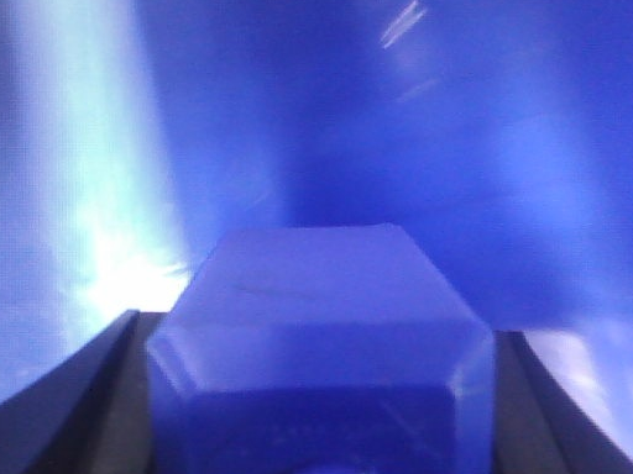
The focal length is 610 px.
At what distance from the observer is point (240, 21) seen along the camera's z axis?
0.952ft

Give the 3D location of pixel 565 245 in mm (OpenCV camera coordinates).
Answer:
(108, 3, 265)

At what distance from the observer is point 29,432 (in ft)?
0.236

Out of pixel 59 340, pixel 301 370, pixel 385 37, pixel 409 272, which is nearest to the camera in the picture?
pixel 301 370

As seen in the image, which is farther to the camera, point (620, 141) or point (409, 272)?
point (620, 141)

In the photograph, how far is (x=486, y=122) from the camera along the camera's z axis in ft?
0.909

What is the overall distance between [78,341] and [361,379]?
8.61 inches

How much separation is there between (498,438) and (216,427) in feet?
0.121

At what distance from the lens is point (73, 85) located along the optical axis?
0.935 ft

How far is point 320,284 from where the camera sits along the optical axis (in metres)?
0.093

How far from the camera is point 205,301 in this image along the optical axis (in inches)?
3.41

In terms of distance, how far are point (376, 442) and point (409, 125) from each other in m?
0.222

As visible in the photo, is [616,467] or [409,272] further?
[409,272]

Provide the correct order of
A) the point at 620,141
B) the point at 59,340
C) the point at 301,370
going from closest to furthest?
the point at 301,370 < the point at 620,141 < the point at 59,340

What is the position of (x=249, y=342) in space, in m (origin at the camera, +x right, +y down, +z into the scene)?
(-0.008, 0.013, 0.076)

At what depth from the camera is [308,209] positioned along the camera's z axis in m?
0.271

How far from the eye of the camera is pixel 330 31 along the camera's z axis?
0.288 metres

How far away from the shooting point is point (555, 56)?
10.92 inches

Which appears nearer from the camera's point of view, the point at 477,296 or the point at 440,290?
the point at 440,290

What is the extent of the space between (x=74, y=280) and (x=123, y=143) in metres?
0.065

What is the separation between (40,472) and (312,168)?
0.218m

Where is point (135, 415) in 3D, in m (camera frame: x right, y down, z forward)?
(-0.025, 0.025, 0.085)

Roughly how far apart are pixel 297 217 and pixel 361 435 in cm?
20.0
